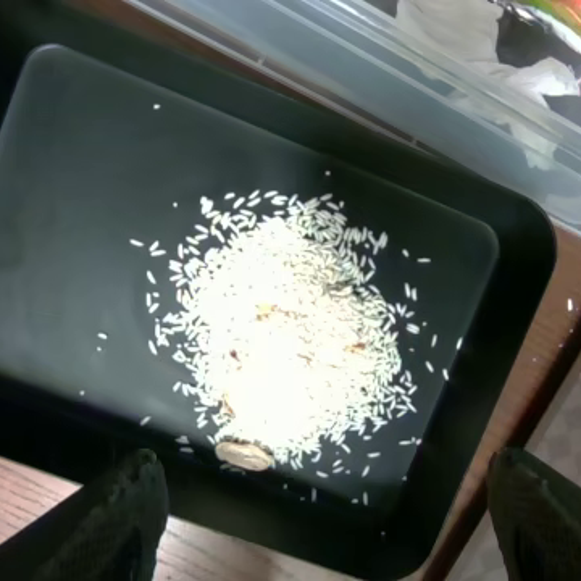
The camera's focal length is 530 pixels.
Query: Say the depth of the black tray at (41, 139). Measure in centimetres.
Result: I'd estimate 24.8 centimeters.
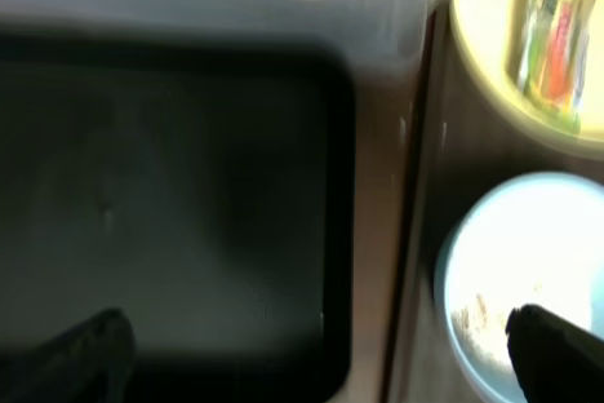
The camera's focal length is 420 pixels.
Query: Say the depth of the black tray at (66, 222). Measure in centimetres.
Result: I'd estimate 23.2 centimeters.
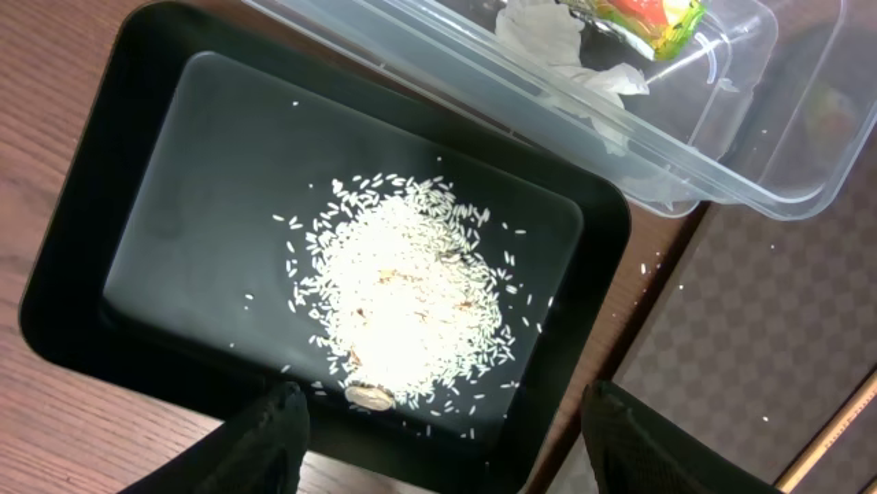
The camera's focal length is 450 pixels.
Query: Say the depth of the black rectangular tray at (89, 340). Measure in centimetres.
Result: I'd estimate 23.8 centimeters.
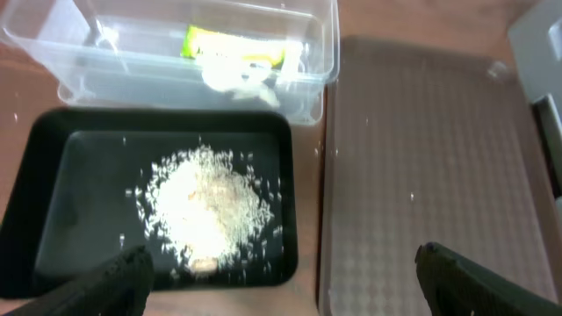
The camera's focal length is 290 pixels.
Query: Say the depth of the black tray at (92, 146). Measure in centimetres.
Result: I'd estimate 32.9 centimeters.
